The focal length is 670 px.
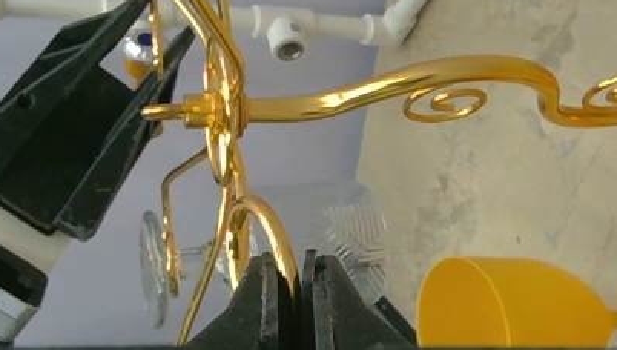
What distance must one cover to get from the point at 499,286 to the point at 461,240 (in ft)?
0.972

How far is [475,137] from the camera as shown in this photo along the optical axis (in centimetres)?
62.3

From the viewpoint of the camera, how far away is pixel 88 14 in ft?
1.986

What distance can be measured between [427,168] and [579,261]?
21.8 centimetres

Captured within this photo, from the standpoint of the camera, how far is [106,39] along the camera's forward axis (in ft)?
1.101

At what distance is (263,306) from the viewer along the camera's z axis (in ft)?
0.326

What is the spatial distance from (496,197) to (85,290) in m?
0.509

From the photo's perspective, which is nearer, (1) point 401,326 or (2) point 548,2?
(2) point 548,2

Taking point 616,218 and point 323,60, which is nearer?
point 616,218

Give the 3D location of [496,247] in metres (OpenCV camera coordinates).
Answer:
(0.167, 0.064, 0.597)

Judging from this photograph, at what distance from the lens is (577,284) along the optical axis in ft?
1.263

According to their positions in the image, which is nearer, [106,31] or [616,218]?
[106,31]

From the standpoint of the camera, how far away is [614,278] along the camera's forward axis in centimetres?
47.8

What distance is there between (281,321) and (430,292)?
324 millimetres

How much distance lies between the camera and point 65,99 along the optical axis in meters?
0.360

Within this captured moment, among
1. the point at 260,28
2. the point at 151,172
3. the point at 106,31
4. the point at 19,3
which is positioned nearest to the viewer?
the point at 106,31

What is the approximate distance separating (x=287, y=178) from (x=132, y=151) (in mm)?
494

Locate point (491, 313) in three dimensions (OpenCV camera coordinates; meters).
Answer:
(0.112, 0.084, 0.416)

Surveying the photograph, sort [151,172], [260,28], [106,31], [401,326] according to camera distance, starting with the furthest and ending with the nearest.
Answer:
[151,172] > [401,326] > [260,28] > [106,31]

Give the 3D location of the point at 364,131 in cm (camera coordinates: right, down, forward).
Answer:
(6.9, -5.5, 82.5)

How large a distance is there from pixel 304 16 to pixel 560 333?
1.395 feet

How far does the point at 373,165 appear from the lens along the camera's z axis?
2.634 ft

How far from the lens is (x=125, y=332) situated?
2.825 ft
